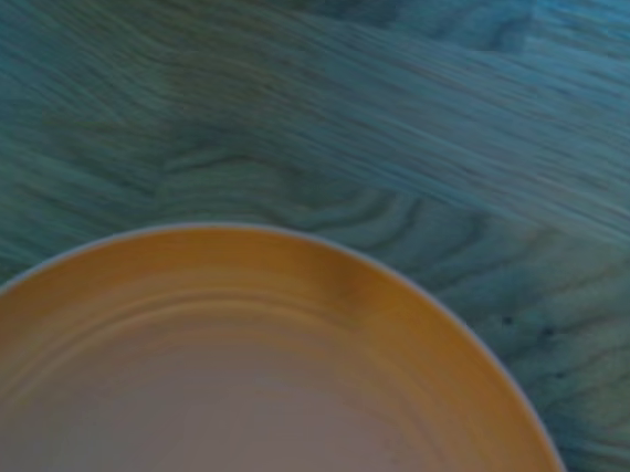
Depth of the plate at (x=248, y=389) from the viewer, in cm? 19.7 centimetres
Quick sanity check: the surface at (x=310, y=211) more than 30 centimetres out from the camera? no
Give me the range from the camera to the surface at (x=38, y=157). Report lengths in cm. 21.9 centimetres
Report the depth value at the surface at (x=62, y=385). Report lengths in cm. 20.0 centimetres
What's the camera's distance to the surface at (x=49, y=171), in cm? 21.8 centimetres
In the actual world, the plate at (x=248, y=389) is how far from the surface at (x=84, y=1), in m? 0.140 metres
